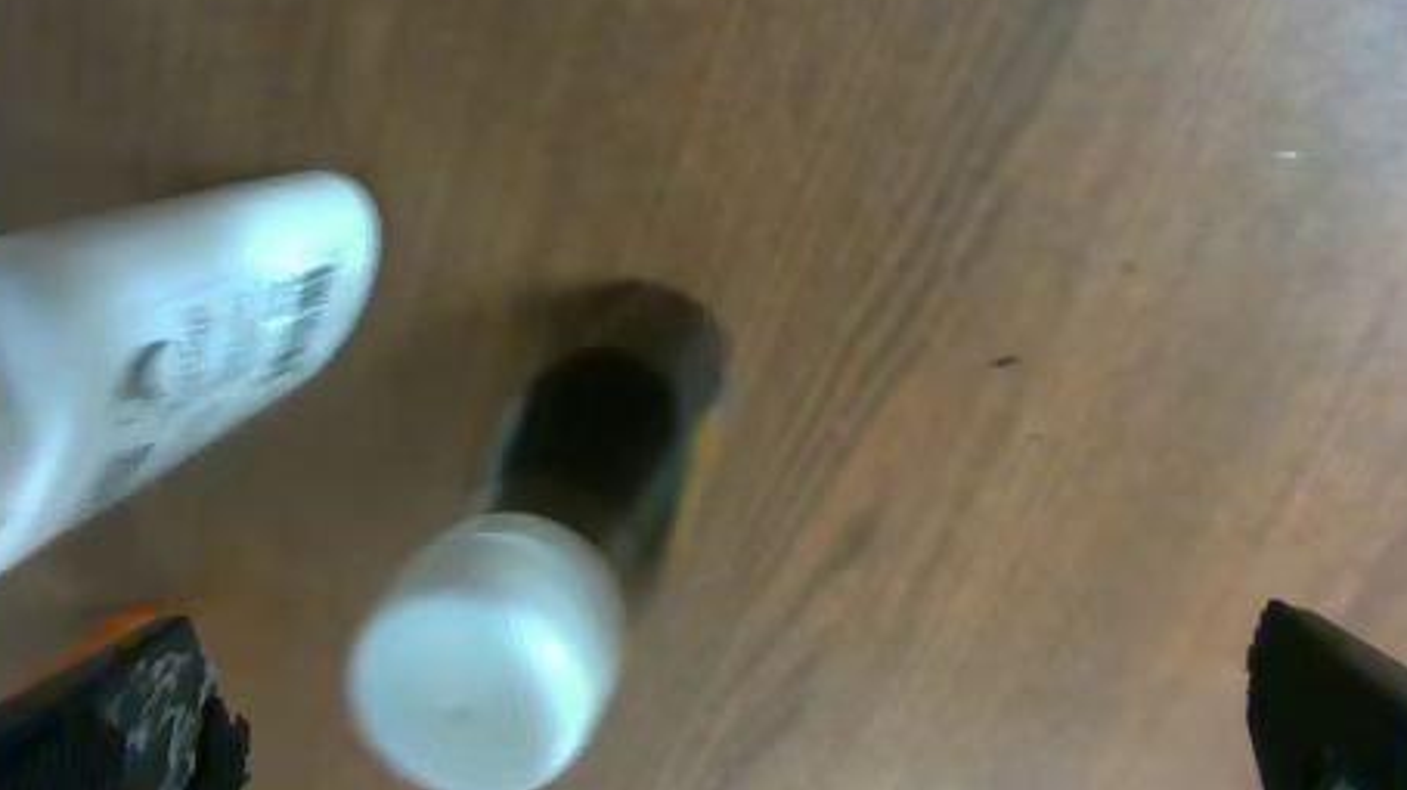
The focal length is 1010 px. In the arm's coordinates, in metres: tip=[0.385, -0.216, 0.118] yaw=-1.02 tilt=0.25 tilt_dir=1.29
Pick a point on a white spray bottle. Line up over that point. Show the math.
White spray bottle: at (97, 339)
Spot straight below the gripper: (795, 331)
Gap right in the image ~ -0.091 m
Gap up in the image ~ 0.017 m
Image right, in the arm's axes = (cos(yaw), sin(yaw)) = (cos(-1.02), sin(-1.02)) = (0.523, -0.852)
Image up, in the arm's axes = (-sin(yaw), cos(yaw)) = (0.852, 0.523)
Move = gap right * image right + gap up * image up = -0.091 * (0.523, -0.852) + 0.017 * (0.852, 0.523) = (-0.033, 0.086) m
New position = tip + move = (0.385, -0.216) + (-0.033, 0.086) = (0.352, -0.130) m
Length of the move = sqrt((-0.033)**2 + 0.086**2) = 0.092 m
Lined up before moving (within 0.02 m)? 0.092 >= 0.02, so no
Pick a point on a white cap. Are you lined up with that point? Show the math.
White cap: at (491, 645)
Spot straight below the gripper: (795, 331)
Gap right in the image ~ -0.025 m
Gap up in the image ~ -0.009 m
Image right, in the arm's axes = (cos(yaw), sin(yaw)) = (cos(-1.02), sin(-1.02)) = (0.523, -0.852)
Image up, in the arm's axes = (-sin(yaw), cos(yaw)) = (0.852, 0.523)
Move = gap right * image right + gap up * image up = -0.025 * (0.523, -0.852) + (-0.009) * (0.852, 0.523) = (-0.021, 0.017) m
New position = tip + move = (0.385, -0.216) + (-0.021, 0.017) = (0.364, -0.199) m
Length of the move = sqrt((-0.021)**2 + 0.017**2) = 0.027 m
Lined up (within 0.02 m)? 0.027 >= 0.02, so no
